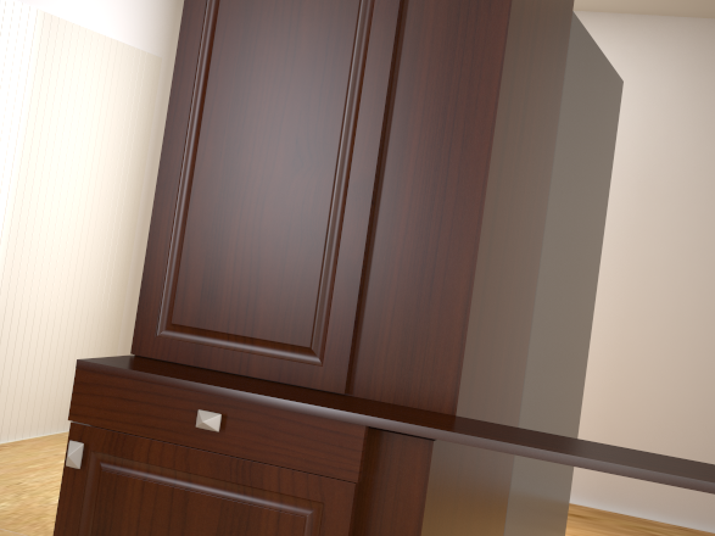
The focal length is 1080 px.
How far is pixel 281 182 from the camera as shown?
224cm

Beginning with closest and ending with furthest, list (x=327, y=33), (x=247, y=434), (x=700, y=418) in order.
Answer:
1. (x=247, y=434)
2. (x=327, y=33)
3. (x=700, y=418)

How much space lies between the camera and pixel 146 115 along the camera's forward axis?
18.7 feet

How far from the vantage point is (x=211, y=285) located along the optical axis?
229 cm

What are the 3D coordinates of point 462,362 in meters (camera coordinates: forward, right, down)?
(2.10, 0.20, 0.18)

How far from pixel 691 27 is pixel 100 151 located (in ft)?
9.81

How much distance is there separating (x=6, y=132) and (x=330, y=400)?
10.4 feet

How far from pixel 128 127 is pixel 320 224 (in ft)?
11.8

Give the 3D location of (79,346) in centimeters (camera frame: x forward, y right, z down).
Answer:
(548, -137, 38)

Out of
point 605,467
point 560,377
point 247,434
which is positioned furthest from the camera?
point 560,377

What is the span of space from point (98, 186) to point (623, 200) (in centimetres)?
261

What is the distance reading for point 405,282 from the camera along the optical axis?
7.06ft

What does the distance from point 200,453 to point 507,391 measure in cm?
75

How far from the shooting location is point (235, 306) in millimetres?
2266

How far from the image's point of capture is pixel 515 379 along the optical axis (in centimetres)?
254

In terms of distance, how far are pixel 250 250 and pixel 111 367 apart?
1.18ft

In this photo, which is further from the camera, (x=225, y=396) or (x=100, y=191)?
(x=100, y=191)

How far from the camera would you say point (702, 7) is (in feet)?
16.3

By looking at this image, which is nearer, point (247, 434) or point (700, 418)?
point (247, 434)

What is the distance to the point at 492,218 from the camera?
2.16 m

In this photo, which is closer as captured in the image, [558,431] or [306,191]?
[306,191]

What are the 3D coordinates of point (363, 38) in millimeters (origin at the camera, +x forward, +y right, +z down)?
(2186, 12, -471)

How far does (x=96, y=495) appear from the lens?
7.16 ft
